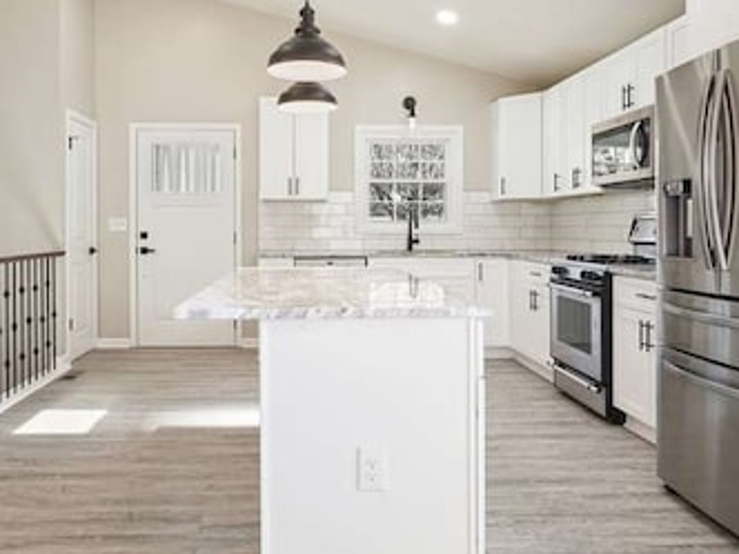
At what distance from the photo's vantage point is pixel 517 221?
660 cm

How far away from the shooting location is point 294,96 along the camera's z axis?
137 inches

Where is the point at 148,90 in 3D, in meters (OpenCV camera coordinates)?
(-2.07, -1.74, 6.18)

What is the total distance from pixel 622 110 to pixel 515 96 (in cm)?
178

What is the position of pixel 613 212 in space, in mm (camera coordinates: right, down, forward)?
(1846, -510, 5419)

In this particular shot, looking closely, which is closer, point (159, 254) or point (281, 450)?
point (281, 450)

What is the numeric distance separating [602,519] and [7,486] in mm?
2520

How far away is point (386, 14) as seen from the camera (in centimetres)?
552

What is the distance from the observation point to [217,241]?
251 inches

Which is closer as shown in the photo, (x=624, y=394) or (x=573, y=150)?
(x=624, y=394)

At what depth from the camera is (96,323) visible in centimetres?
626

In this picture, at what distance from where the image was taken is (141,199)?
6.27 metres

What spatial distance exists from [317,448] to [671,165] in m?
1.91

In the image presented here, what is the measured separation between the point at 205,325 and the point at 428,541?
4516 mm

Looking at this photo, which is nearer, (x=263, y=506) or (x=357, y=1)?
(x=263, y=506)

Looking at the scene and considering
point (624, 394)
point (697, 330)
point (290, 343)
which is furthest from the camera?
point (624, 394)

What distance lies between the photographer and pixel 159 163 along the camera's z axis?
627 cm

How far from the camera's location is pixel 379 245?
21.4ft

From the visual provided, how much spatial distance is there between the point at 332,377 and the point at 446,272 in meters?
3.87

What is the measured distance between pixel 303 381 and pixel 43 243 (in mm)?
4120

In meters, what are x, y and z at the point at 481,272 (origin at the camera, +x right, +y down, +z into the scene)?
(0.92, -0.05, 5.88)

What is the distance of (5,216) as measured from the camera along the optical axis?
211 inches

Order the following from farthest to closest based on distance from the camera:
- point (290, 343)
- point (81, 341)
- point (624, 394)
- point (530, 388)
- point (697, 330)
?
point (81, 341), point (530, 388), point (624, 394), point (697, 330), point (290, 343)
